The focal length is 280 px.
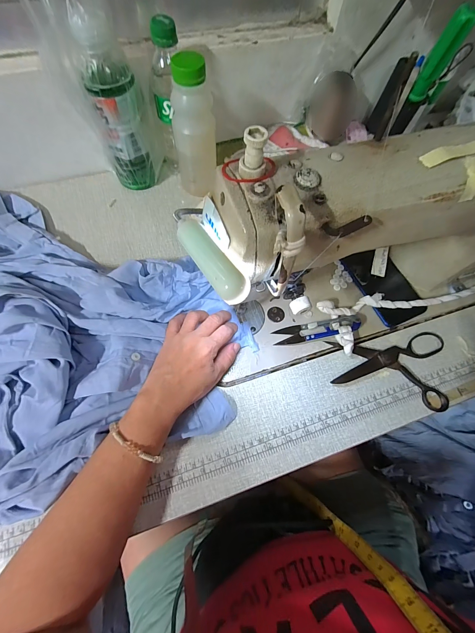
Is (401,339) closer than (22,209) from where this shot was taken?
Yes

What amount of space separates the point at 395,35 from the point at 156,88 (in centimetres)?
41.6

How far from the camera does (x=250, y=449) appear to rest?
32.4 cm

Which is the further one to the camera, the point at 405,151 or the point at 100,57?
the point at 100,57

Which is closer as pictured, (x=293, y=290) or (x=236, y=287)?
(x=236, y=287)

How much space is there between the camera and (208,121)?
0.384 m

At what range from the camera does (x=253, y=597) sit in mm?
282

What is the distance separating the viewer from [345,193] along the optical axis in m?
0.201

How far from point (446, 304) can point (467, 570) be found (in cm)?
40.5

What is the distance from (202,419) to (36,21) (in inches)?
18.44

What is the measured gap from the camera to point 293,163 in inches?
8.12

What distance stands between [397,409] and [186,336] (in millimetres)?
284

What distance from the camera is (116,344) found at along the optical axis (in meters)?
0.346

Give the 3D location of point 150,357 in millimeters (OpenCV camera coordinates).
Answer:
(-109, 52, 347)

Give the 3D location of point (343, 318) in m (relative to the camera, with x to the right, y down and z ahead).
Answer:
(0.148, 0.003, 0.386)

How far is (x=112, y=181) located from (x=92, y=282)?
234 millimetres

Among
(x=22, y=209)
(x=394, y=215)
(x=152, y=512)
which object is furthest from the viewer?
(x=22, y=209)

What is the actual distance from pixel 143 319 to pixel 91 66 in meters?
0.301

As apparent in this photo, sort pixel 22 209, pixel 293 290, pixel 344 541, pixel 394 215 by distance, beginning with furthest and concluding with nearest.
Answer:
pixel 22 209, pixel 344 541, pixel 293 290, pixel 394 215

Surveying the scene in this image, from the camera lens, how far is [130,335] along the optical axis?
1.137 ft

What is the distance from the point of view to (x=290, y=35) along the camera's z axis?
41.2cm

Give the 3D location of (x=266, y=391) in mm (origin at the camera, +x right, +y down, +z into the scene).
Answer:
(37, 96, 352)

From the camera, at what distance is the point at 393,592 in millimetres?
228
